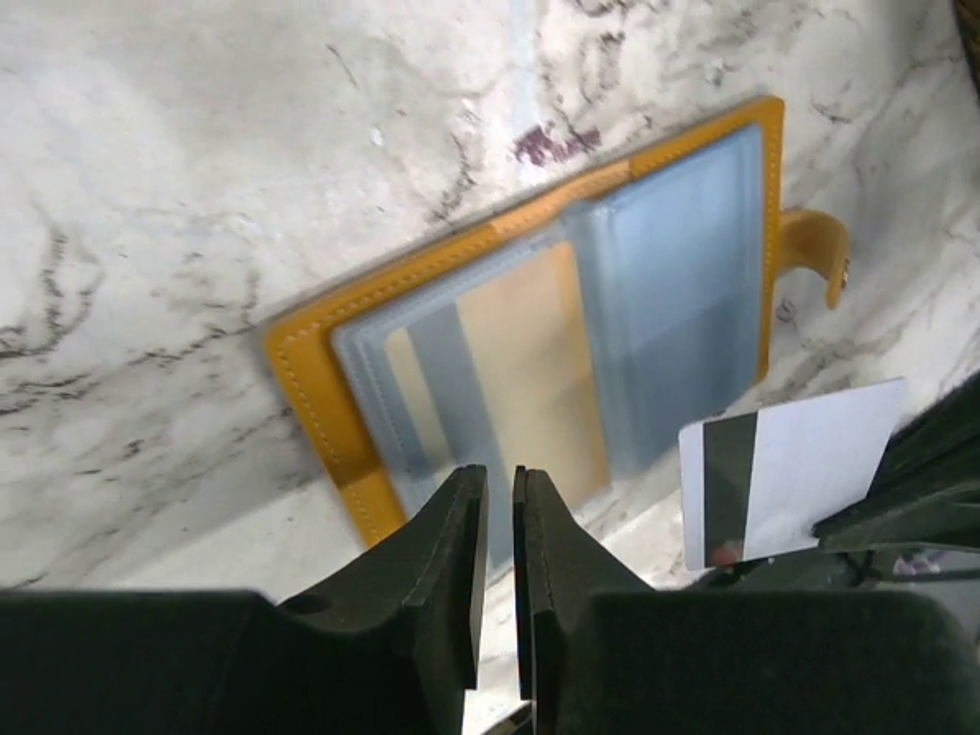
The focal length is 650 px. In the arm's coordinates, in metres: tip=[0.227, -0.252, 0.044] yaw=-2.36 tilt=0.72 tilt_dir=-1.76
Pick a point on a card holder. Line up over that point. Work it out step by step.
Card holder: at (542, 322)
Where the gripper would land: (461, 448)
Gap right in the picture ≈ 0.025 m
Gap up in the picture ≈ 0.028 m
Picture right, in the arm's axes = (cos(yaw), sin(yaw)) = (cos(-2.36), sin(-2.36)) = (-0.710, -0.704)
Picture up, in the arm's axes = (-sin(yaw), cos(yaw)) = (0.704, -0.710)
Move = gap right * picture right + gap up * picture up = 0.025 * (-0.710, -0.704) + 0.028 * (0.704, -0.710) = (0.002, -0.037) m
Target = tip + move = (0.227, -0.252) + (0.002, -0.037) = (0.229, -0.289) m
Distance to move = sqrt(0.002^2 + (-0.037)^2) = 0.037 m
Lined up already (within 0.02 m)? 0.037 >= 0.02, so no
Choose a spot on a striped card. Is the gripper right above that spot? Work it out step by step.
Striped card: at (788, 468)
Where the gripper would land: (461, 448)
Gap right in the picture ≈ 0.069 m
Gap up in the picture ≈ -0.008 m
Picture right, in the arm's axes = (cos(yaw), sin(yaw)) = (cos(-2.36), sin(-2.36)) = (-0.710, -0.704)
Picture up, in the arm's axes = (-sin(yaw), cos(yaw)) = (0.704, -0.710)
Move = gap right * picture right + gap up * picture up = 0.069 * (-0.710, -0.704) + (-0.008) * (0.704, -0.710) = (-0.055, -0.043) m
Target = tip + move = (0.227, -0.252) + (-0.055, -0.043) = (0.172, -0.295) m
Distance to move = sqrt((-0.055)^2 + (-0.043)^2) = 0.070 m
Lined up (within 0.02 m)? 0.070 >= 0.02, so no
